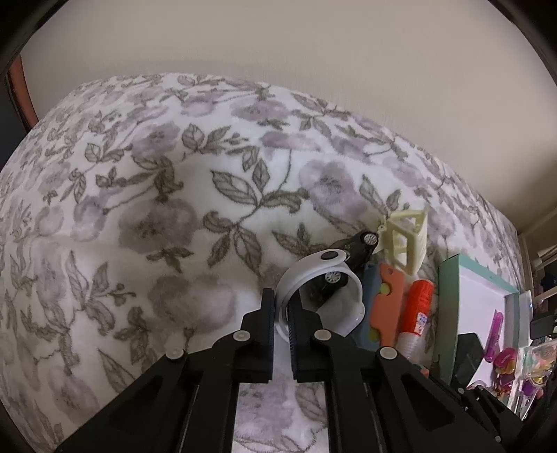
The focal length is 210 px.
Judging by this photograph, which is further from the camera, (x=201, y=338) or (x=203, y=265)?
(x=203, y=265)

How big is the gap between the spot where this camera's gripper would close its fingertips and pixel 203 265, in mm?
62

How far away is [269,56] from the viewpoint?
252mm

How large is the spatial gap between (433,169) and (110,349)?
45.3 cm

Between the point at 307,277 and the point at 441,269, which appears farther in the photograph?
the point at 441,269

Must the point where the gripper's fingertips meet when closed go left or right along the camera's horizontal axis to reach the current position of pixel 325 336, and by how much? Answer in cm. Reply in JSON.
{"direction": "right", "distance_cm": 1.9}

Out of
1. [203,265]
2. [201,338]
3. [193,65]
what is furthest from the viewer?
[193,65]

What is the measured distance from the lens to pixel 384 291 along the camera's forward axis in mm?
147

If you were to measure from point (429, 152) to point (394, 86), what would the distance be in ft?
0.447

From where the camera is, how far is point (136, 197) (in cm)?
16.7

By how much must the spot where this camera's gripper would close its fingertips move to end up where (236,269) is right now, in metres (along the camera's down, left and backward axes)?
(-0.012, 0.030, -0.026)

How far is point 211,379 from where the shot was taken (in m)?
0.054

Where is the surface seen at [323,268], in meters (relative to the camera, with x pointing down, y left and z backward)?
(0.015, -0.024, -0.107)

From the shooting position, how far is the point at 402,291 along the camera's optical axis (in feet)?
0.487

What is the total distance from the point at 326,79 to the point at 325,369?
366mm

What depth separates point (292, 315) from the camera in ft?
0.310

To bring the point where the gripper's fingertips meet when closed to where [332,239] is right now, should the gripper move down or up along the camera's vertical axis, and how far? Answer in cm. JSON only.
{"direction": "up", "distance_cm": 3.4}

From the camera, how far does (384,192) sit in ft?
0.702

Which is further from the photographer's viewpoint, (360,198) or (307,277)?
(360,198)

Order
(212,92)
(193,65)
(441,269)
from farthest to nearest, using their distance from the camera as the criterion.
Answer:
(193,65) → (212,92) → (441,269)

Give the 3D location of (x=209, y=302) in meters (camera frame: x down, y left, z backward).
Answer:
(0.045, 0.049, -0.143)

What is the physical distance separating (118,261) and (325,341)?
0.541 feet

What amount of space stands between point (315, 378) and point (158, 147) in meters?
0.248

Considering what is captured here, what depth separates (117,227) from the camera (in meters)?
0.152

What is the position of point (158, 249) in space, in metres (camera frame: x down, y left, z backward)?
(0.008, 0.095, -0.152)

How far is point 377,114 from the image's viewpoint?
28.3 centimetres

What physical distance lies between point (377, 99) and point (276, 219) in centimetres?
27.7
